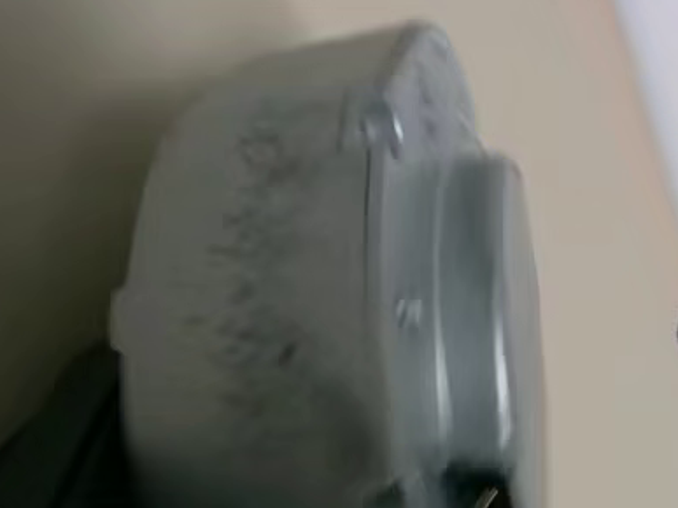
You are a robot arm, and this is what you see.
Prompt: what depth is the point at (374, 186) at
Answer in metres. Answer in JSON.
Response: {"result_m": 0.065}

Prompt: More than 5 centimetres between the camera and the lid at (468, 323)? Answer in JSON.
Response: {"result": true}

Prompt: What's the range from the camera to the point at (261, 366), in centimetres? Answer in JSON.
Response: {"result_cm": 6.6}

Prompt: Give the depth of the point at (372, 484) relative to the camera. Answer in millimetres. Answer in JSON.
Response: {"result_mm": 63}

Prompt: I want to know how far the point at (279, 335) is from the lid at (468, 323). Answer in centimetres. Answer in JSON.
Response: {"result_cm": 1.9}

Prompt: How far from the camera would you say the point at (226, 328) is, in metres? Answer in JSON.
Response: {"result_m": 0.067}

